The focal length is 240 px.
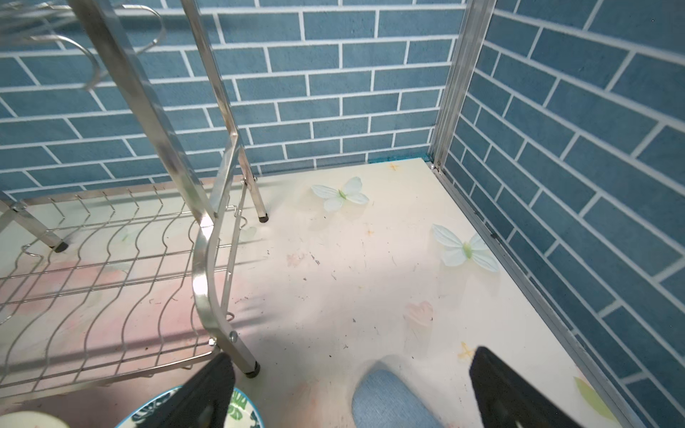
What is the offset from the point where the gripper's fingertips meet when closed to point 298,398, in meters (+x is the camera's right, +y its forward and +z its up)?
(-0.052, 0.162, -0.123)

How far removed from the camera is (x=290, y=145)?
0.521m

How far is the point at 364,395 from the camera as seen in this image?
0.791ft

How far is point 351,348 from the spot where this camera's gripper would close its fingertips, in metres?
0.216

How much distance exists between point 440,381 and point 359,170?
38.7 cm

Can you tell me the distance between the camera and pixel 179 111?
1.421 ft

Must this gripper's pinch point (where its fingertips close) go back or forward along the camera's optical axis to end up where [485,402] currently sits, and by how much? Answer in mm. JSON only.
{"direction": "back", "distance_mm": 18}

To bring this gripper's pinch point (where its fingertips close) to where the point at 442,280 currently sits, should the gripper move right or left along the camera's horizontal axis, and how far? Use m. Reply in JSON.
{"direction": "right", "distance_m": 0.140}

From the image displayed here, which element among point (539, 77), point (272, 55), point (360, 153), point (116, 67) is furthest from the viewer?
point (360, 153)

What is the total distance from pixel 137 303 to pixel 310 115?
0.403 m

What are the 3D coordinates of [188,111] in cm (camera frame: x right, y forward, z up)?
(-28.9, 43.5, 19.1)

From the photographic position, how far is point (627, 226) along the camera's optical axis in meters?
0.270

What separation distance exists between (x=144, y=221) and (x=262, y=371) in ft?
1.124

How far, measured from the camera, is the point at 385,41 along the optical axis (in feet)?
1.390

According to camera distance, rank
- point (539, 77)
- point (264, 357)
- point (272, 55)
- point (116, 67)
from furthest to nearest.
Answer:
point (272, 55), point (539, 77), point (264, 357), point (116, 67)

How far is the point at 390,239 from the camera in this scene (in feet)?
1.333

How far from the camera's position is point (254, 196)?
0.385 metres

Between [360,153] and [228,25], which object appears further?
[360,153]

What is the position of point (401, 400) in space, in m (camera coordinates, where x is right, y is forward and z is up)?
(0.051, 0.231, -0.159)

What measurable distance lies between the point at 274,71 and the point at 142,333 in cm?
41.7

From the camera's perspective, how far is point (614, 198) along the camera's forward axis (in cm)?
27.8

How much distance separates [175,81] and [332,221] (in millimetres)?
343

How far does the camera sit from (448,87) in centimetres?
49.4

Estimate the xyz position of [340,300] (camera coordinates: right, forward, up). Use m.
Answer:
(-0.010, 0.332, -0.098)

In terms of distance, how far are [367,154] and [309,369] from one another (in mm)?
440

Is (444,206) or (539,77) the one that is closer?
(539,77)

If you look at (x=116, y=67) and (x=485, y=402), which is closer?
(x=485, y=402)
